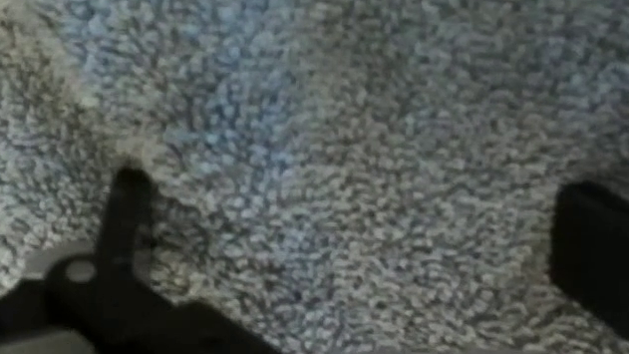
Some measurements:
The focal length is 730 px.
| farther target (the surface at (303, 327), the surface at (14, 54)) | The surface at (303, 327) |
| Euclidean the surface at (303, 327)–the surface at (233, 227) | 1.2 in |
| estimated depth of the surface at (587, 27) | 6.1 in |
| the surface at (232, 89) depth | 6.1 in |
| camera depth of the surface at (438, 311) | 6.9 in |
